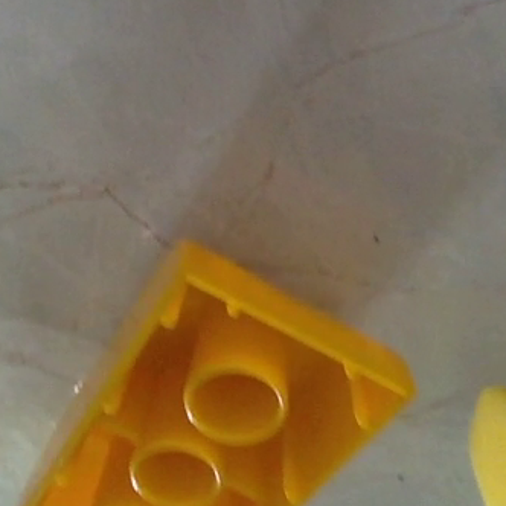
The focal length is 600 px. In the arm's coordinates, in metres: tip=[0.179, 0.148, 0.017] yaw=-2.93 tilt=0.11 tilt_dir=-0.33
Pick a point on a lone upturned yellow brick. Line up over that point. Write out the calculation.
Lone upturned yellow brick: at (224, 438)
Where the gripper would land: (226, 421)
Gap right in the picture ≈ 0.001 m
Gap up in the picture ≈ 0.009 m (measured parallel to the ground, though from here the point appears below the landing spot)
Picture right, in the arm's axes = (cos(yaw), sin(yaw)) = (cos(-2.93), sin(-2.93)) = (-0.978, -0.210)
Picture up, in the arm's axes = (-sin(yaw), cos(yaw)) = (0.210, -0.978)
Move = gap right × picture right + gap up × picture up = 0.001 × (-0.978, -0.210) + 0.009 × (0.210, -0.978) = (0.001, -0.009) m
New position = tip + move = (0.179, 0.148) + (0.001, -0.009) = (0.180, 0.139) m
Length of the move = √(0.001² + (-0.009)²) = 0.009 m
Already lined up (within 0.02 m)? 0.009 < 0.02, so yes
